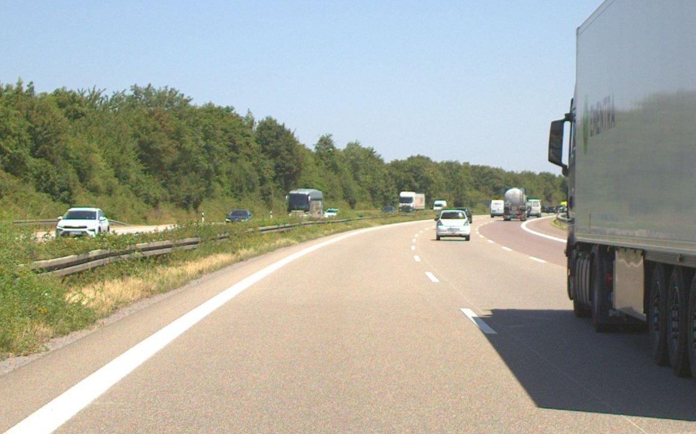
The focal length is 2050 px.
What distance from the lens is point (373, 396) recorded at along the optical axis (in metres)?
16.5

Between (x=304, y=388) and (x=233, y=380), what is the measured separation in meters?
0.92

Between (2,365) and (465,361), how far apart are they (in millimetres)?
4493

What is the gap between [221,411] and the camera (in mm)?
15051

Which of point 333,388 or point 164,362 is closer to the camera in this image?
point 333,388

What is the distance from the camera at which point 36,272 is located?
84.5 feet

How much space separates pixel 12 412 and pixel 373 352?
7222mm

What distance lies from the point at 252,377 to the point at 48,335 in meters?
5.03

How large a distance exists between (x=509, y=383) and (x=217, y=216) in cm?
4238

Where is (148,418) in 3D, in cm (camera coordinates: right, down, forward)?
(-142, 142, 1456)

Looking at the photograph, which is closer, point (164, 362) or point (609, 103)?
point (164, 362)

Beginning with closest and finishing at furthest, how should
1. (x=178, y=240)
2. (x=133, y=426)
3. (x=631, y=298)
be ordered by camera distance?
(x=133, y=426) → (x=631, y=298) → (x=178, y=240)

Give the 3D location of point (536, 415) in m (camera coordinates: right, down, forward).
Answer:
(1.39, 1.45, 15.05)

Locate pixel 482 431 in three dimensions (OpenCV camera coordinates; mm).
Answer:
(912, 1454, 13921)

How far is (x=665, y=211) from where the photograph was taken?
20000mm

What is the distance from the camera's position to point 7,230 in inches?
998

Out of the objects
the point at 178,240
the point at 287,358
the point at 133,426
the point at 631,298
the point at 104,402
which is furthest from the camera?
the point at 178,240

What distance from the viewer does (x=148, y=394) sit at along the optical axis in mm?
16401

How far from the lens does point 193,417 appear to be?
14.7 meters

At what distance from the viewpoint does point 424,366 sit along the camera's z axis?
765 inches

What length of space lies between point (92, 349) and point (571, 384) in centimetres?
583

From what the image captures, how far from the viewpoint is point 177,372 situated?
18550 mm

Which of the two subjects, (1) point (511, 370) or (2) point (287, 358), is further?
(2) point (287, 358)
